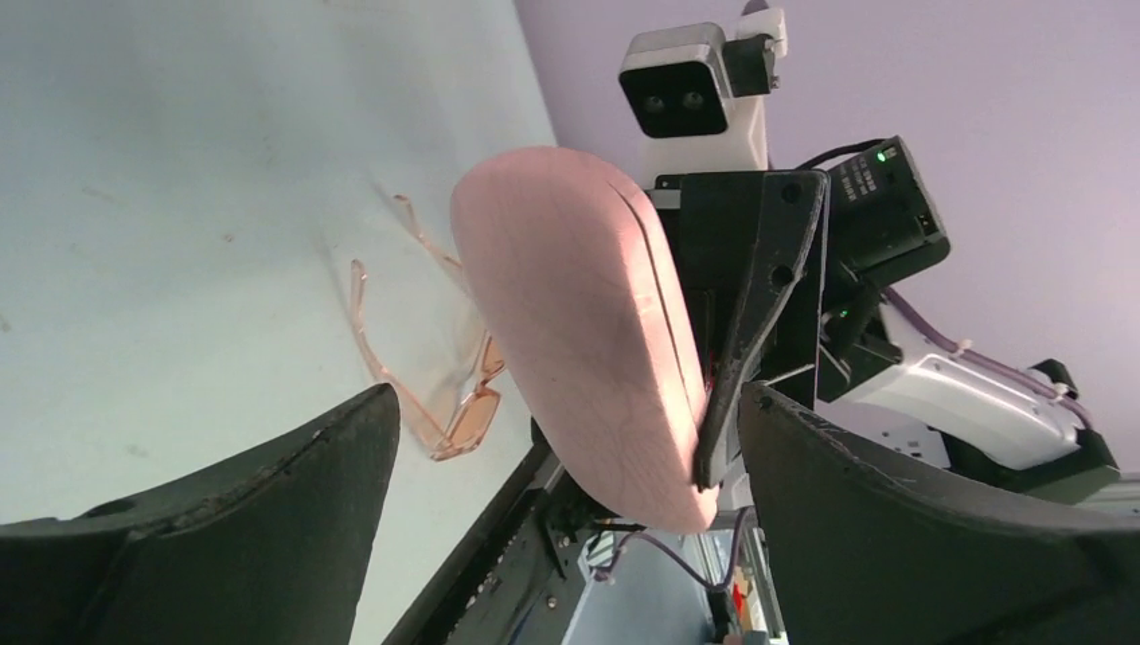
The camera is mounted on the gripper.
Question: Could you tell me the width of the pink case at pixel (555,225)? A rough figure will do.
Answer: About 56 mm.

Question: From the camera, how far is the pink case at pixel (555,225)? A rough figure will do.
Answer: About 141 mm.

